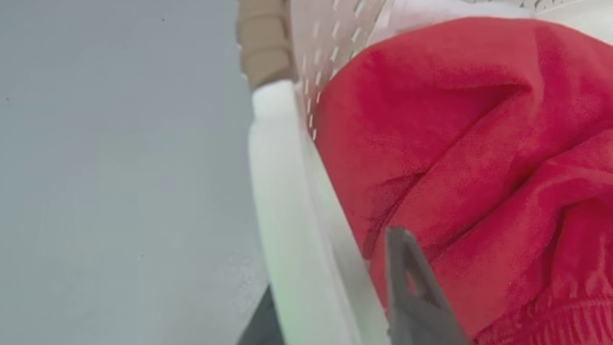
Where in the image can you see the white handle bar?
(295, 201)

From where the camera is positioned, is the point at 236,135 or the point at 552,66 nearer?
the point at 552,66

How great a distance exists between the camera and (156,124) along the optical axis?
275 mm

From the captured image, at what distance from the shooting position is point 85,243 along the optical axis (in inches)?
10.16

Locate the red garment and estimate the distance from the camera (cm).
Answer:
[538,201], 17.4 cm

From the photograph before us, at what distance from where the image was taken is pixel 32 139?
0.887ft

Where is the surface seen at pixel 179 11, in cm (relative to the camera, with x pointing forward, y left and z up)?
(29.2, 7.8, 9.9)

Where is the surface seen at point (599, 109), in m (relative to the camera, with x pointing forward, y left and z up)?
(0.192, -0.137, 0.031)

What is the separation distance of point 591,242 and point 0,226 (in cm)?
30.3

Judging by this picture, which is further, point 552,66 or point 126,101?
point 126,101

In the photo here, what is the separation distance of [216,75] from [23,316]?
0.566ft

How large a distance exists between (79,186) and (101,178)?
0.50 inches

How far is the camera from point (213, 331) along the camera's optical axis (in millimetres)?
248

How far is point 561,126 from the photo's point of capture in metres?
0.195

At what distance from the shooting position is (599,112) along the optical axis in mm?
193

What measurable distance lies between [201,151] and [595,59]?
214 mm

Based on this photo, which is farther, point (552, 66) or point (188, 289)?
point (188, 289)

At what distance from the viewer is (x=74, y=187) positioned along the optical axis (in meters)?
0.265

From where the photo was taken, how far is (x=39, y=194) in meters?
0.263
